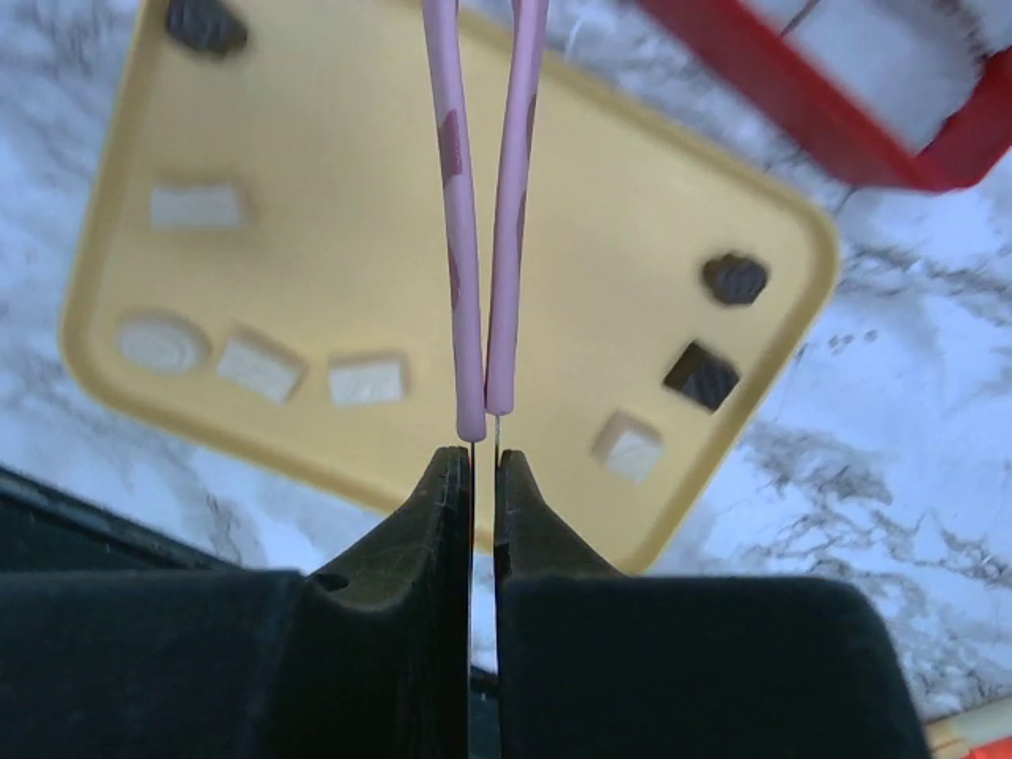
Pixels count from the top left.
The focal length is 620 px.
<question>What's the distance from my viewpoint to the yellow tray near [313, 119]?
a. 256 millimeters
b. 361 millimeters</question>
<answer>a</answer>
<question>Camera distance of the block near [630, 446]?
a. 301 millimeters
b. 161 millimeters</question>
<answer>a</answer>
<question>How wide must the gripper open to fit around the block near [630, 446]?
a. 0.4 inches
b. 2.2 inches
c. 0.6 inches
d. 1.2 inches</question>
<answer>d</answer>
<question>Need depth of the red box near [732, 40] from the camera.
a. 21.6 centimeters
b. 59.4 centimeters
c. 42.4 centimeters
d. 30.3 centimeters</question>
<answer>a</answer>
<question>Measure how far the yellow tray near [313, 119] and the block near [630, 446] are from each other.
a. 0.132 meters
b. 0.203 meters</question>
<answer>b</answer>
